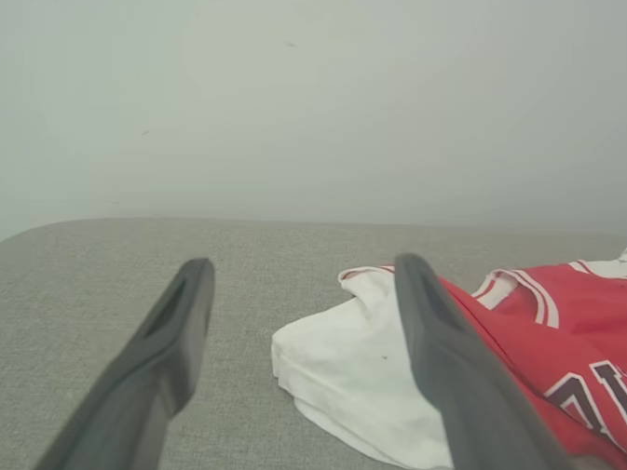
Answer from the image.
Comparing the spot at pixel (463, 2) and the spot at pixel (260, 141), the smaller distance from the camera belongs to the spot at pixel (463, 2).
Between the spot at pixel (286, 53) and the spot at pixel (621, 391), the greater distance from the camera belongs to the spot at pixel (286, 53).
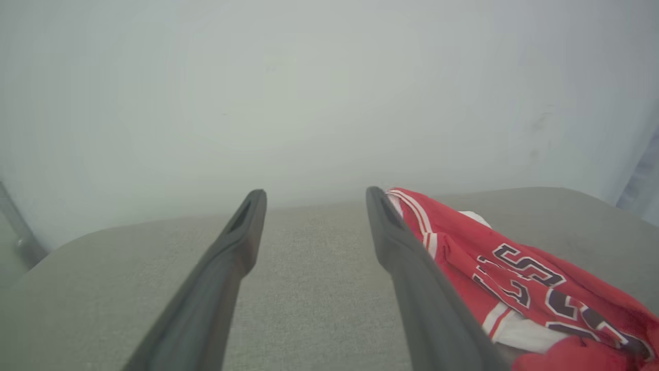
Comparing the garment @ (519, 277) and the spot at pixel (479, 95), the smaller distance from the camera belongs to the garment @ (519, 277).
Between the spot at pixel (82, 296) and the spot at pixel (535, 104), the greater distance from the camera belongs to the spot at pixel (535, 104).
